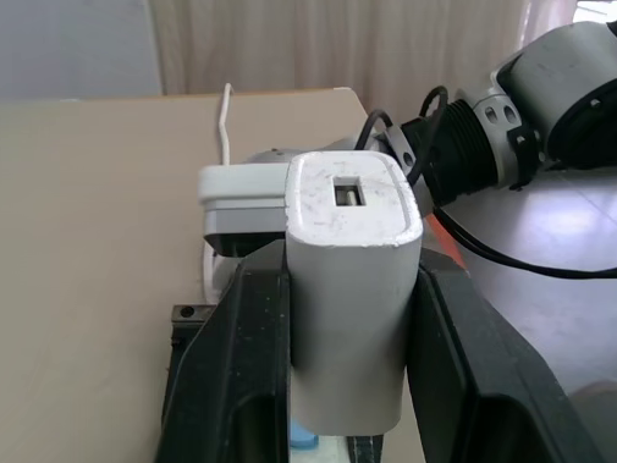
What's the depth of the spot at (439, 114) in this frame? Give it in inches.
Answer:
Close to 10.8 inches.
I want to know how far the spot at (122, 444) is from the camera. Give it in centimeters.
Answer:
Approximately 22.3 centimeters.
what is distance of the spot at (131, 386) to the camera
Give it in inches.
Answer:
About 9.8 inches from the camera.
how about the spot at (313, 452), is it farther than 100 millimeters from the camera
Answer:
Yes
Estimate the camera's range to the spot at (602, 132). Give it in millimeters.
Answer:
About 248 millimeters from the camera.
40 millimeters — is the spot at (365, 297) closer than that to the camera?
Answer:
No
